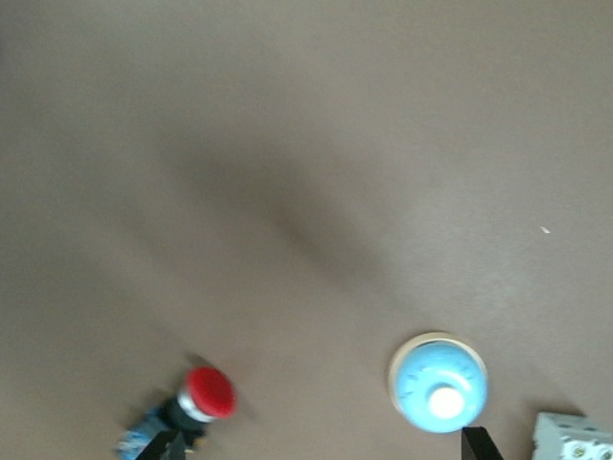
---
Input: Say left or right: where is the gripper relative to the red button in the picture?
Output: Right.
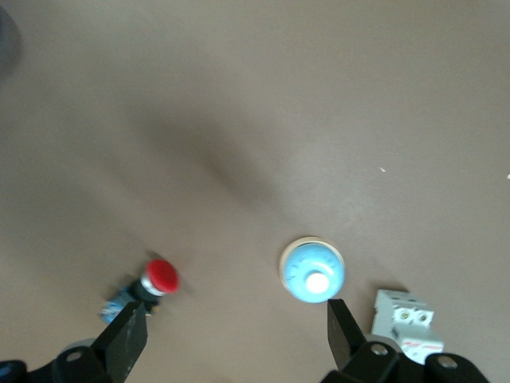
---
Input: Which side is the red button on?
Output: Left.
